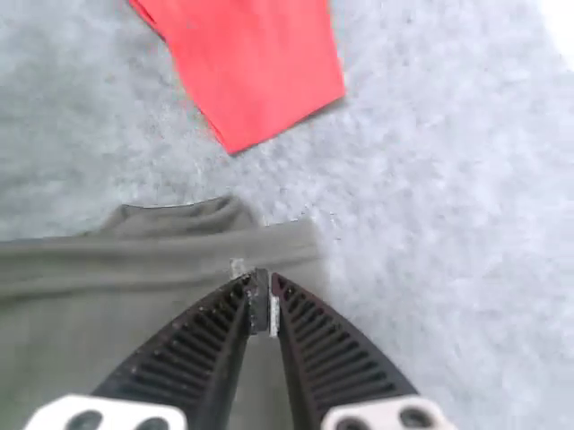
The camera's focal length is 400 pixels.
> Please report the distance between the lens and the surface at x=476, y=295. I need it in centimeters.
The camera is 23.0cm from the surface at x=476, y=295.
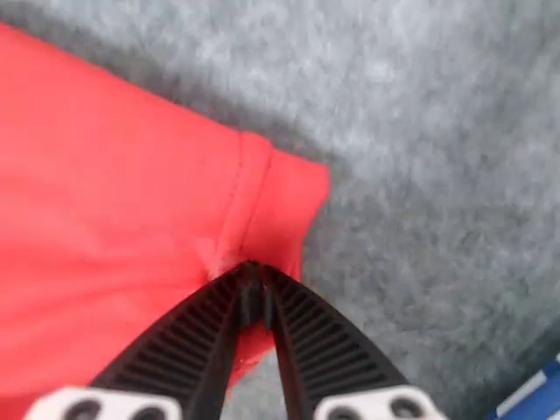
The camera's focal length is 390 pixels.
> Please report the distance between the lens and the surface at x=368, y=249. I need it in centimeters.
The camera is 12.6cm from the surface at x=368, y=249.
